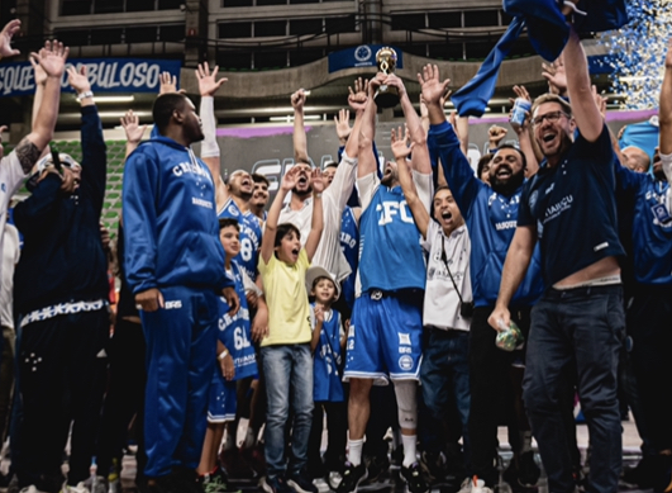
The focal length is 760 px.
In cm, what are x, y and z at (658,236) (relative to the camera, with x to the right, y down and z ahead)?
(182, -6, 417)

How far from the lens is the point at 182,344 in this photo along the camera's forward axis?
3682 mm

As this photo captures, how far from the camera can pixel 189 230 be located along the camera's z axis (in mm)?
3783

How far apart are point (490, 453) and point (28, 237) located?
8.43 ft

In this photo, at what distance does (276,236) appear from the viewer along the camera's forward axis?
4.98m

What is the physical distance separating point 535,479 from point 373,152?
7.89 ft

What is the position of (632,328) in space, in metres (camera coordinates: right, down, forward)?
(1.67, 0.46, 4.18)

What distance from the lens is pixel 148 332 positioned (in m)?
3.69

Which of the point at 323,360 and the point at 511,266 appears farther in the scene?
the point at 323,360

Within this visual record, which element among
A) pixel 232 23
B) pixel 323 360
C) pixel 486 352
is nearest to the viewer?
pixel 486 352

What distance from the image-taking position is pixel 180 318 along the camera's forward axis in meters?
3.69

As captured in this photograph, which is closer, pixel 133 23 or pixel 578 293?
pixel 578 293

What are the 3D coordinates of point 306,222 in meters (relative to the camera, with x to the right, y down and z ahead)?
(-0.21, -0.18, 5.61)

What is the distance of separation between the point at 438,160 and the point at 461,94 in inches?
39.6

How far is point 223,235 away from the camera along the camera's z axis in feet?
15.8

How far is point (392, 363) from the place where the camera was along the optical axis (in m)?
4.45

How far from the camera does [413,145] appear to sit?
4828 millimetres

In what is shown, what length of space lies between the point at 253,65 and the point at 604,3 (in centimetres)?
1895

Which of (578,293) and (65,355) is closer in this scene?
(578,293)

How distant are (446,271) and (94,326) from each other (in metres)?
1.93

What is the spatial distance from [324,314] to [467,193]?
1332 mm

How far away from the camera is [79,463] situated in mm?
3908

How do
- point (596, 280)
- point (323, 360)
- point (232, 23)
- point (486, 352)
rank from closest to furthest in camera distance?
point (596, 280), point (486, 352), point (323, 360), point (232, 23)
